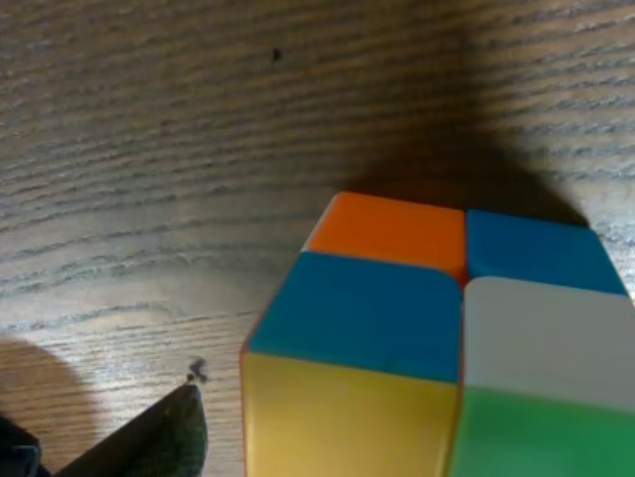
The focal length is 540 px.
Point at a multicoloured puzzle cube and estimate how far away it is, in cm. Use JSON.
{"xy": [462, 396], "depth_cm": 6.2}
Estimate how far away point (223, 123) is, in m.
0.105
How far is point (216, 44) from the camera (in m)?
0.099
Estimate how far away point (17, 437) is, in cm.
14.5
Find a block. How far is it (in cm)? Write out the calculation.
Pixel: (374, 228)
Edges: (322, 217), (464, 247)
Size in pixels = √((464 − 322)² + (247 − 217)²) = 145 px
True size ≈ 2.5 cm
Depth = focal length × true size / size in pixels = 540 × 2.5 / 145 = 9.3 cm
